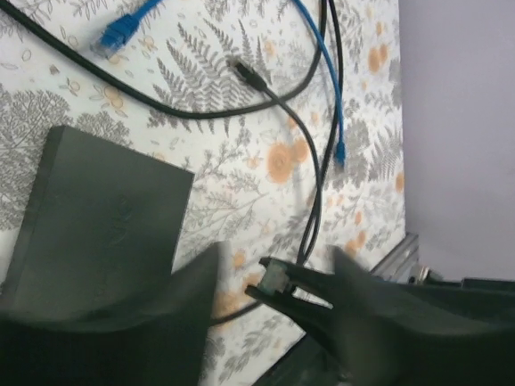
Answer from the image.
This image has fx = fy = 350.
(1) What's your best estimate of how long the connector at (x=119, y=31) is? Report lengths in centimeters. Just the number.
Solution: 3.6
